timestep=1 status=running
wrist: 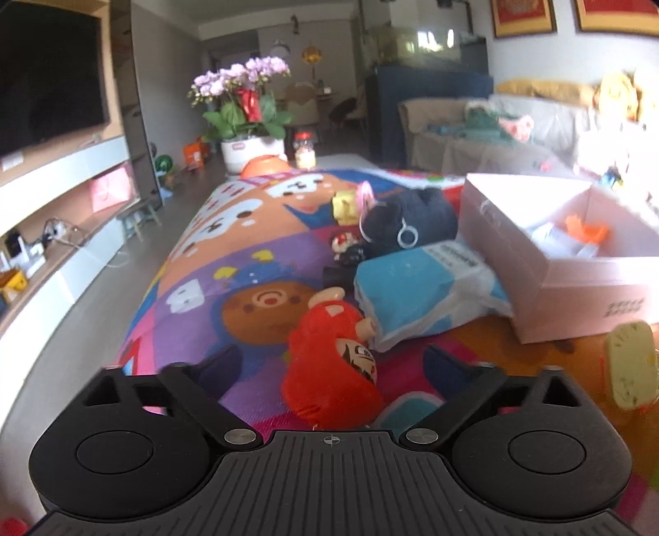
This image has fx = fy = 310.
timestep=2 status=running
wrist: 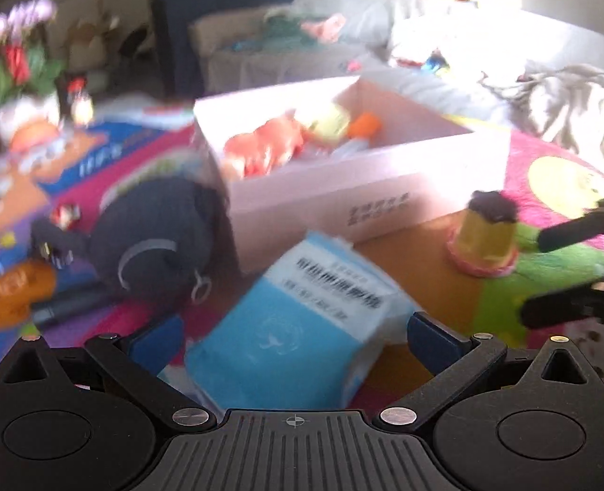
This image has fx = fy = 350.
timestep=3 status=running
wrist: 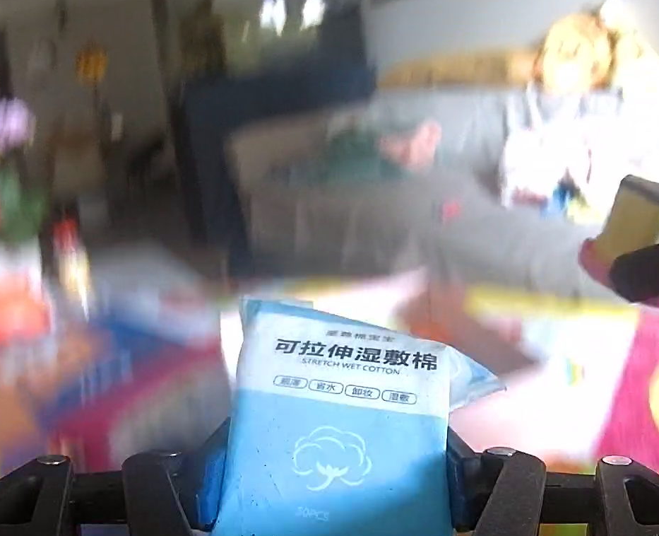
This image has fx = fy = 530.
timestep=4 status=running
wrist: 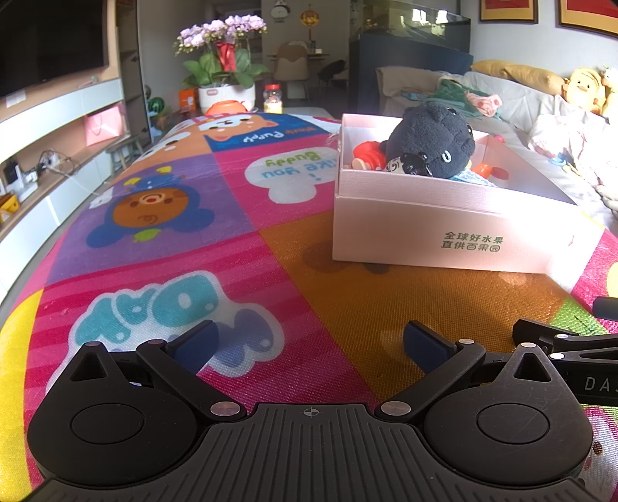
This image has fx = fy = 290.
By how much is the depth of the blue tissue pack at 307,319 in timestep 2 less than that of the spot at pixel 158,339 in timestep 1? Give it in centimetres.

7.5 centimetres.

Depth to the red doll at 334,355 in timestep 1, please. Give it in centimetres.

Approx. 13.7 centimetres.

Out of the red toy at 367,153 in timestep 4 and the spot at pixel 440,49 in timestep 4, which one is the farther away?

The spot at pixel 440,49 in timestep 4.

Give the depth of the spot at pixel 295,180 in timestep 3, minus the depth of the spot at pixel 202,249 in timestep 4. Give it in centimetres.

168.9 centimetres.

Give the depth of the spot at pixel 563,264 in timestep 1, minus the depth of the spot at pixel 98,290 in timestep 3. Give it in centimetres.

-103.5 centimetres.

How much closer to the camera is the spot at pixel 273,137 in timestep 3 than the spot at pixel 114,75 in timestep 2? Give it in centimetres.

117.0 centimetres.

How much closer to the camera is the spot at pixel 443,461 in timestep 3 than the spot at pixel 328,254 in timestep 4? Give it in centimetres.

10.0 centimetres.

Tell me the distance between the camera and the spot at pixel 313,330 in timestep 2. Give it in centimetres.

Approx. 13.5 centimetres.

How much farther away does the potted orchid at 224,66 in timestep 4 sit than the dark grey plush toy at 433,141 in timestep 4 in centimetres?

Approx. 78.0 centimetres.

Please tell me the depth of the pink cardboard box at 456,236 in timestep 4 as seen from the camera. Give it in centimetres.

Approx. 17.8 centimetres.

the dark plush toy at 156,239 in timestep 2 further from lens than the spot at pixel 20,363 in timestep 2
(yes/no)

Yes.

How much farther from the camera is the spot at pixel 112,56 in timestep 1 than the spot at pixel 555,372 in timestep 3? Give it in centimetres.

109.0 centimetres.

